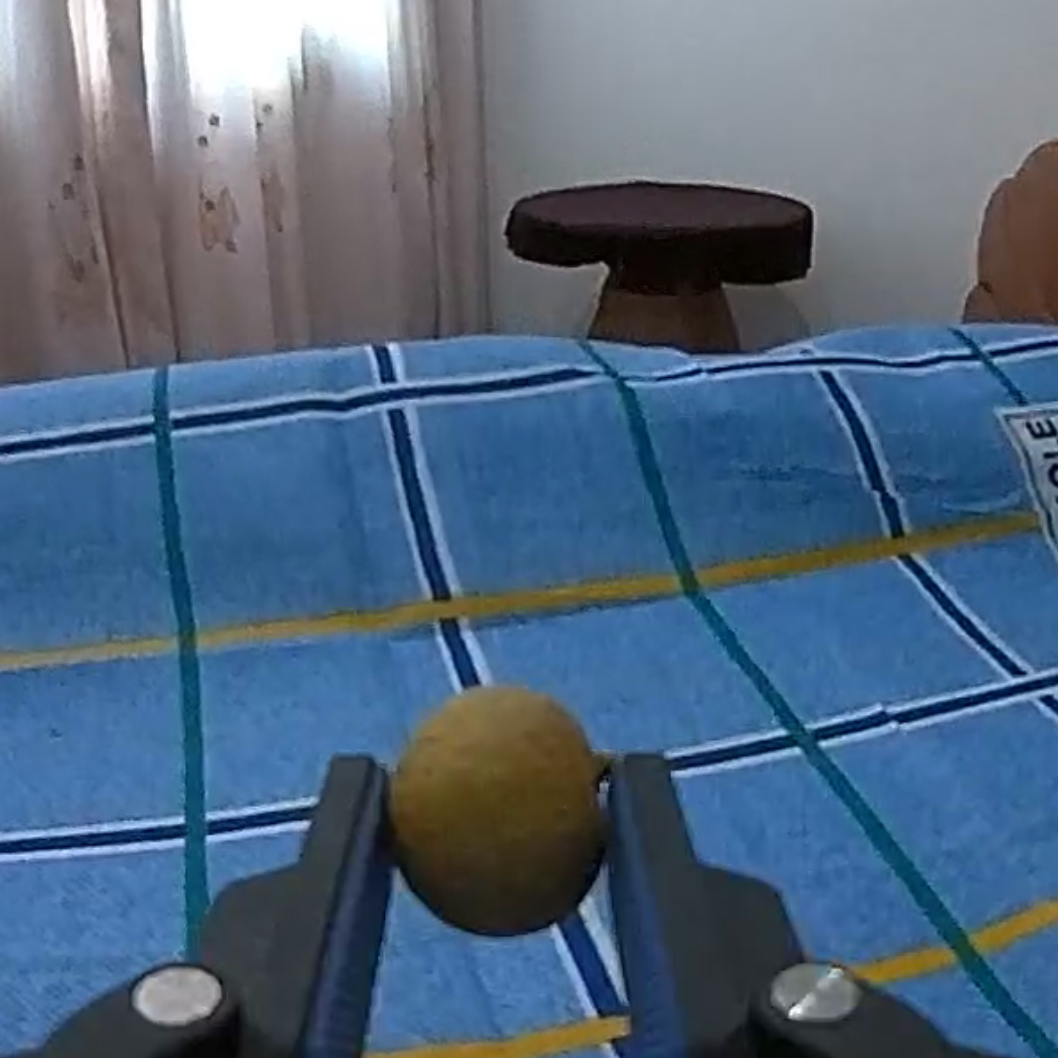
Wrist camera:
Query: What's the minimum gripper opening that fits around the small brownish-green fruit, in centimeters?
Result: It measures about 2.2 centimeters.
Query: how far is the blue checked cloth seen at (x=99, y=545) from the small brownish-green fruit seen at (x=496, y=812) in real life
Give it in centimeters.
Result: Estimated: 25.7 centimeters.
